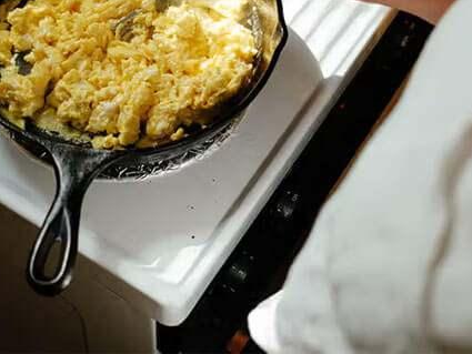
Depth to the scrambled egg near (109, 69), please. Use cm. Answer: 98.0 cm
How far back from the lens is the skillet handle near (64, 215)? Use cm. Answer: 85.4 cm
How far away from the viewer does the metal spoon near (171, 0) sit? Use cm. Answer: 103.6 cm
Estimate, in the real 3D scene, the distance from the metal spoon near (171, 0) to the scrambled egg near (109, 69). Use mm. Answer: 94 mm
